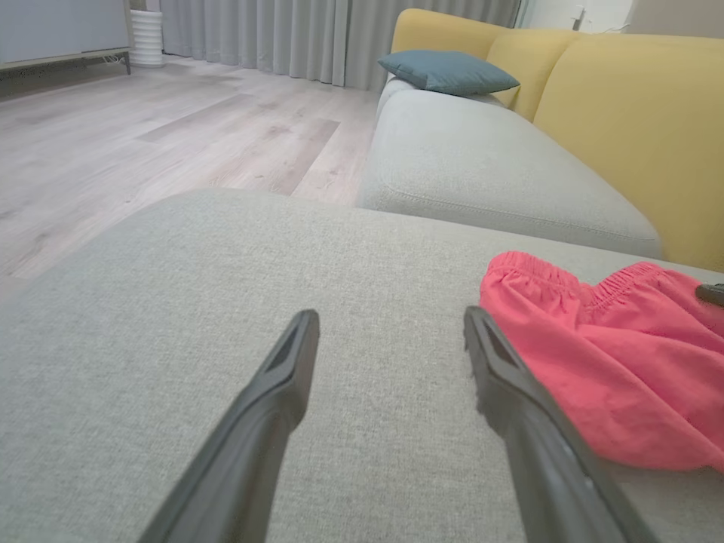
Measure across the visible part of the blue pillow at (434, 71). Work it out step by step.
Real size ≈ 55.1 cm
Edges: (387, 70), (511, 75)
Size in pixels = √((511 - 387)² + (75 - 70)²) = 124 px
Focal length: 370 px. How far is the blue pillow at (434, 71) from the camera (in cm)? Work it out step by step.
Distance = focal length × real size / size in pixels = 370 × 55.1 / 124 = 164.4 cm
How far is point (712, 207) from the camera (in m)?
0.614
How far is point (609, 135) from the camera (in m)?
0.942
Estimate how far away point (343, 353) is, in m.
0.238
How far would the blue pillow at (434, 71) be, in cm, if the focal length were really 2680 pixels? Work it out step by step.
Distance = focal length × real size / size in pixels = 2680 × 55.1 / 124 = 1190.9 cm
